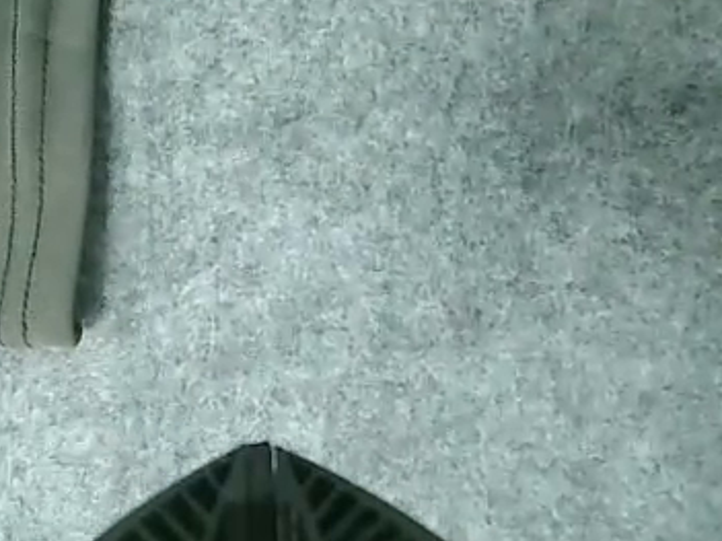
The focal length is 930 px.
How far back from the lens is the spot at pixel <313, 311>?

229 millimeters

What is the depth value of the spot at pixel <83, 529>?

242 millimeters

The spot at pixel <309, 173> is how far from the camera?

227 millimeters

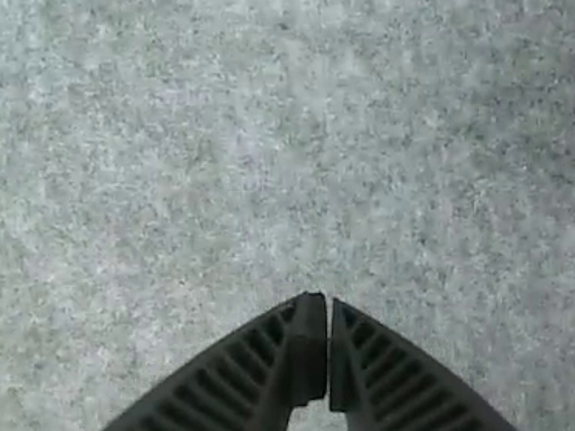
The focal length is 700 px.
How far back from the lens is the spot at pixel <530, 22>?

209 millimeters

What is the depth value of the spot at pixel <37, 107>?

240 millimeters

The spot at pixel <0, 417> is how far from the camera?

244 millimeters

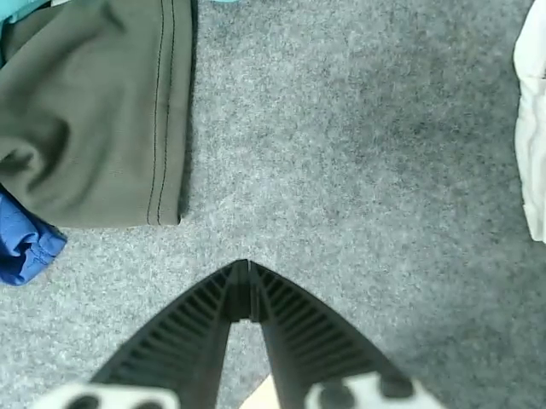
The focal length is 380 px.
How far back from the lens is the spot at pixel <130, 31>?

229 millimeters

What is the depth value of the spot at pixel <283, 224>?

240 millimeters

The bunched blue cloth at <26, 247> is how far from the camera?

258 millimeters

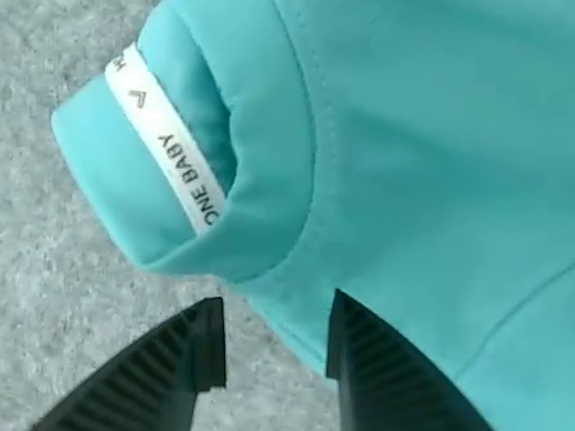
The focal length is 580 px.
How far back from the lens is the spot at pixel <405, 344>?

112 millimeters

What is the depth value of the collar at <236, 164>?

138 millimeters

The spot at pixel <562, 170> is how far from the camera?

135 millimeters

